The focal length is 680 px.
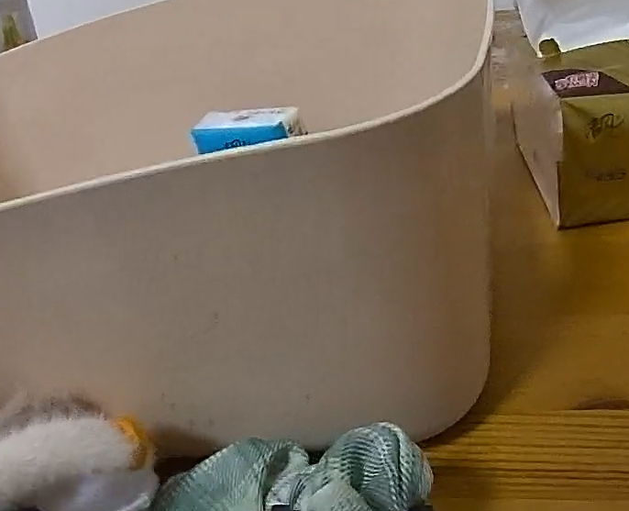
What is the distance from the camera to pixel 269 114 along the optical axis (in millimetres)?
296

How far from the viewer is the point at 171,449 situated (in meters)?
0.219

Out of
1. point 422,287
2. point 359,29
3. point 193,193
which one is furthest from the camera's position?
point 359,29

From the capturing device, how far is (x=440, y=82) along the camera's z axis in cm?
31.2

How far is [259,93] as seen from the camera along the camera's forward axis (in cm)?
34.7

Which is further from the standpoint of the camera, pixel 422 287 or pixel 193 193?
pixel 422 287

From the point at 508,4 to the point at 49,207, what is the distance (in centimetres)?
53.6

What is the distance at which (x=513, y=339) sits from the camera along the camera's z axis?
24.8 cm

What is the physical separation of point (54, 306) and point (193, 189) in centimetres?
5.9

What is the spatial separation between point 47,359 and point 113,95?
206 millimetres

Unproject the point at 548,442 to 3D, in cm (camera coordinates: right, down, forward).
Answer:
(7.6, 5.9, 20.7)

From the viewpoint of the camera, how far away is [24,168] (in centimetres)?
38.8

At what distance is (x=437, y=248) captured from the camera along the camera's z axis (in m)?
0.165

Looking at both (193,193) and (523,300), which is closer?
(193,193)

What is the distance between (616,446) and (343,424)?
0.089 metres

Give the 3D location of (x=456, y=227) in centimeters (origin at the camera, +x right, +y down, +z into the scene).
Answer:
(3.4, -0.7, 16.6)

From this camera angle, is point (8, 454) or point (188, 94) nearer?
point (8, 454)

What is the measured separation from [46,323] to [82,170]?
0.225 meters

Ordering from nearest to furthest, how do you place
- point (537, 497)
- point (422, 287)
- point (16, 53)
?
point (422, 287), point (537, 497), point (16, 53)

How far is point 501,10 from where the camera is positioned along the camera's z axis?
1.921ft

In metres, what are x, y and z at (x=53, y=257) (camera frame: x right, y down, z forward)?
(-0.065, -0.001, 0.164)

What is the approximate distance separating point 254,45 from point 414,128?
213 mm

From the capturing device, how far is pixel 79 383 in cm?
20.0
